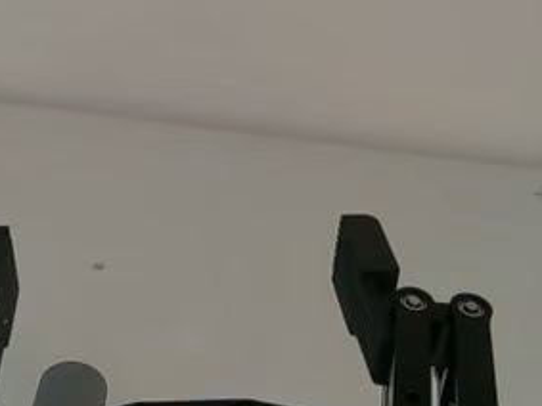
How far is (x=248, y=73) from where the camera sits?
455mm

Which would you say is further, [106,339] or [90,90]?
[90,90]

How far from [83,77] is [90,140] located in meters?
0.05

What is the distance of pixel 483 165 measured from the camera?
1.571 ft

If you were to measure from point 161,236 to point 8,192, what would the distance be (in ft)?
0.29

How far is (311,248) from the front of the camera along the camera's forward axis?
386mm

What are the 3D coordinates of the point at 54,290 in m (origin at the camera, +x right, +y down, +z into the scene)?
(-0.099, 0.040, 0.337)

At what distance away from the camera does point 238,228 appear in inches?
15.31

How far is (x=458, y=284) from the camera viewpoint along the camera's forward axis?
0.39m

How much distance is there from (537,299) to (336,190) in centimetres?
11.3

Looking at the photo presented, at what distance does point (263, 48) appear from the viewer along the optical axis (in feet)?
1.46

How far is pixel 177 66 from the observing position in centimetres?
44.9

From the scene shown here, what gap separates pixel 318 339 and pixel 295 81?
18.0cm

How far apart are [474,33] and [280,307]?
20.5 centimetres

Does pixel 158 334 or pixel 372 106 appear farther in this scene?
pixel 372 106

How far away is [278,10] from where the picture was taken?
16.95 inches

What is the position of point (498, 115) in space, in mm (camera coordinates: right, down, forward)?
(135, -53, 476)

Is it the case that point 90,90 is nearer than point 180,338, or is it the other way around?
point 180,338

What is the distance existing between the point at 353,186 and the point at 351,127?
58 millimetres

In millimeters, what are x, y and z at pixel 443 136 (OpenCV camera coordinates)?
(104, -42, 484)

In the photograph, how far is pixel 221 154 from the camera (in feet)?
1.45
